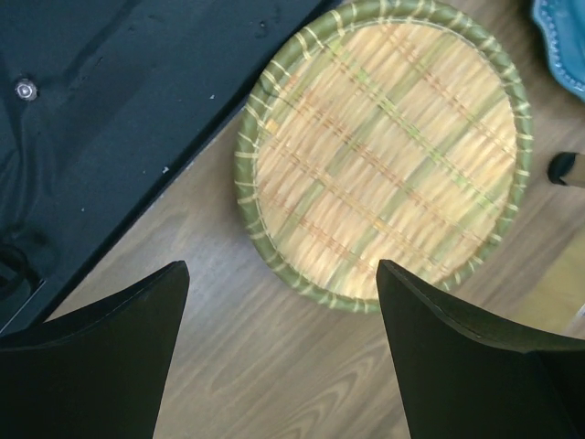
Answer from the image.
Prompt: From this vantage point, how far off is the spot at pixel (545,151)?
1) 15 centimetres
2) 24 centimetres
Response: 2)

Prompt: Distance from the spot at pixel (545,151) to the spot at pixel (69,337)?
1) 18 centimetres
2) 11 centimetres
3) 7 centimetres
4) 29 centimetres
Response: 4)

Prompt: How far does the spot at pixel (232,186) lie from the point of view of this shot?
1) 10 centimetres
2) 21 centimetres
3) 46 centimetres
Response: 2)

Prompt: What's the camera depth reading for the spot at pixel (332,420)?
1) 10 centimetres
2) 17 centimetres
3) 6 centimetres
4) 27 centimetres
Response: 4)

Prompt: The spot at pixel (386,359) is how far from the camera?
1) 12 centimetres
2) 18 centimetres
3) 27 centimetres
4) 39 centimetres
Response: 3)

